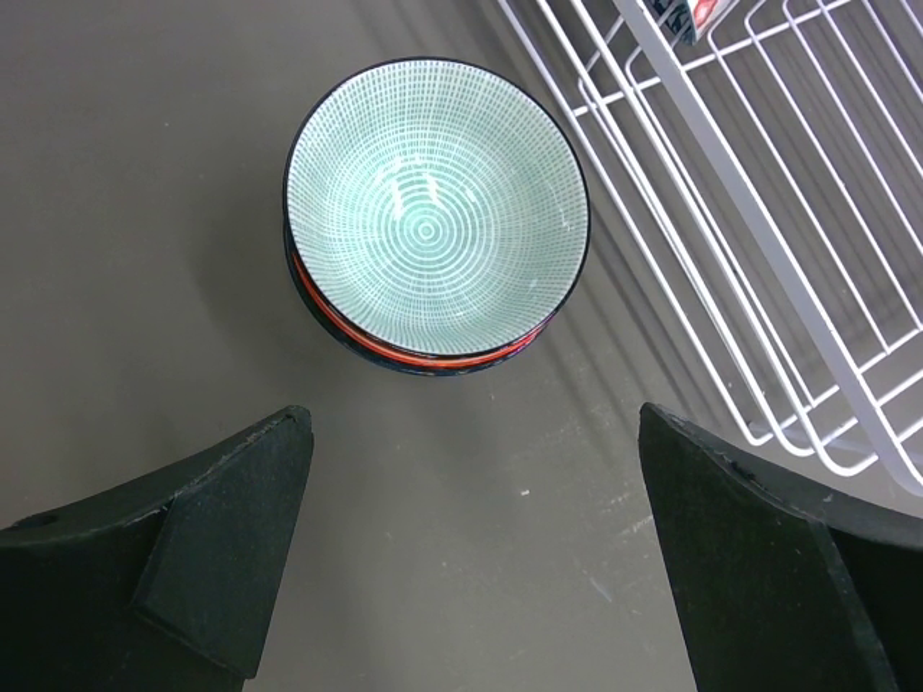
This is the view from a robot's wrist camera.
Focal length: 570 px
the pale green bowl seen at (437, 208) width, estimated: 0.109 m
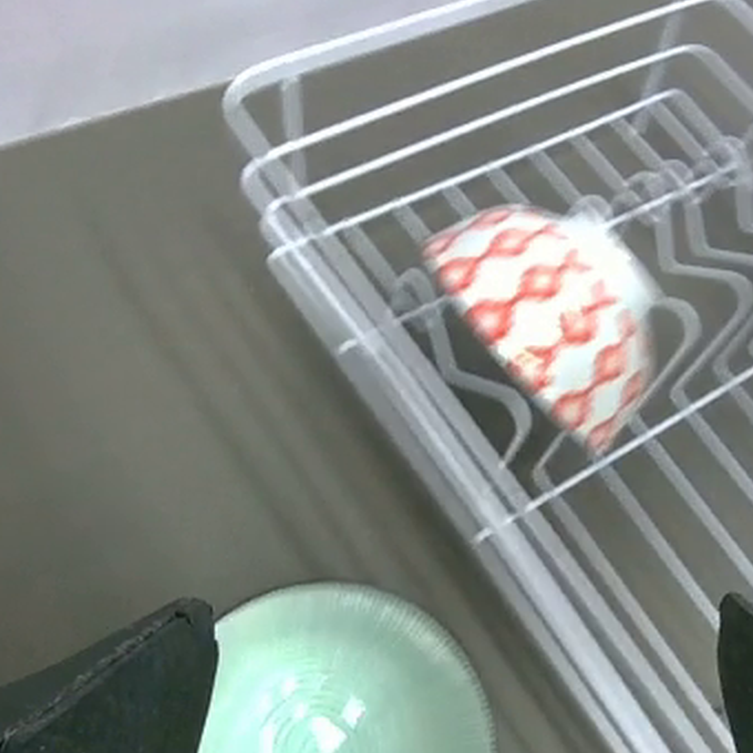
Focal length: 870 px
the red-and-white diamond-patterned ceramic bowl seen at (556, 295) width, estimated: 0.094 m
